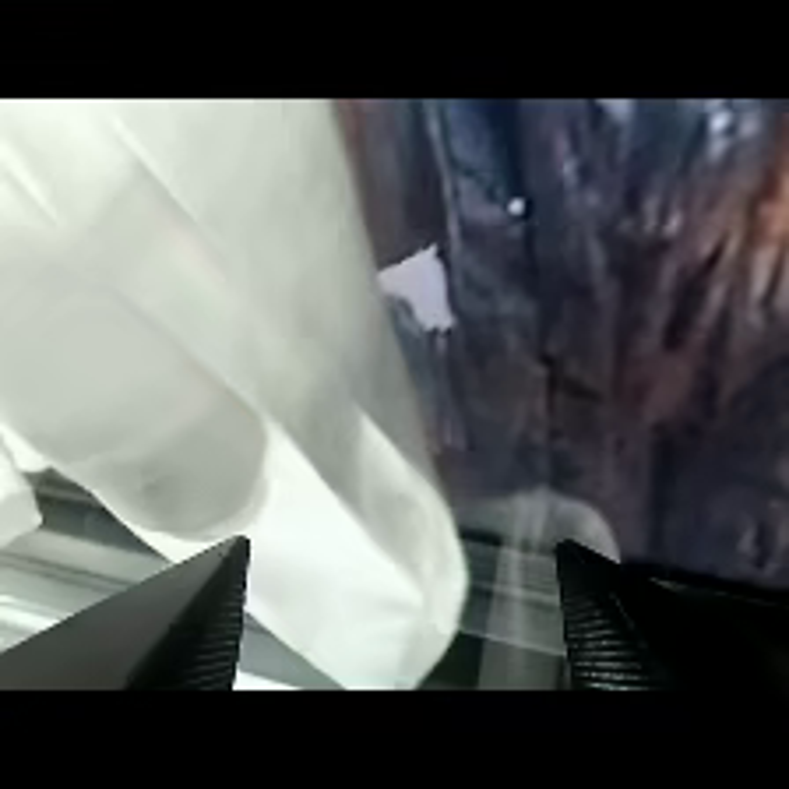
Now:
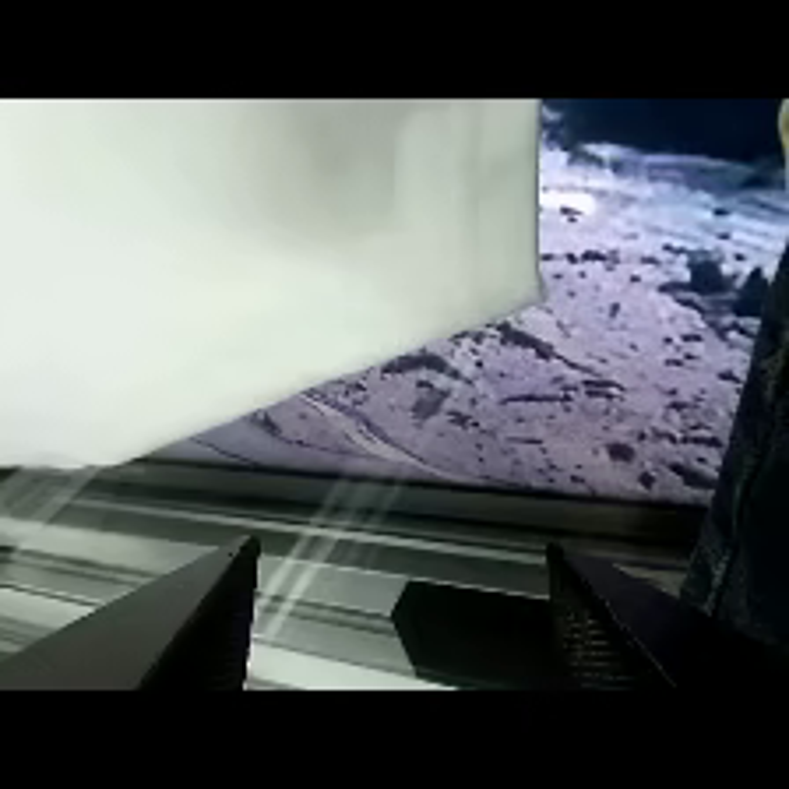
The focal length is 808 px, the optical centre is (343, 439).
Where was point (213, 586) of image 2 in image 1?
on the gripper
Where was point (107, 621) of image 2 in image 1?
on the gripper
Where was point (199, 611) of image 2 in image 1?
on the gripper
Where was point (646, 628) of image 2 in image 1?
on the gripper
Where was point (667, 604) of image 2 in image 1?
on the gripper
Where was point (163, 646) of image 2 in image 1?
on the gripper
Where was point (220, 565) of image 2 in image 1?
on the gripper
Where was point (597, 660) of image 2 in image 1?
on the gripper
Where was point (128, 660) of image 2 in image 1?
on the gripper
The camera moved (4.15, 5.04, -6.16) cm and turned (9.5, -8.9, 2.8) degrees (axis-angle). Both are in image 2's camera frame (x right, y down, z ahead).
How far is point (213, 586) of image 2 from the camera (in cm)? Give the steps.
Match in image 1: it moves with the camera, so can't triangulate
Depth ≈ 14.0 cm
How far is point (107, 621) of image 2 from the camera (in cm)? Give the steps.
Match in image 1: it moves with the camera, so can't triangulate
Depth ≈ 12.2 cm
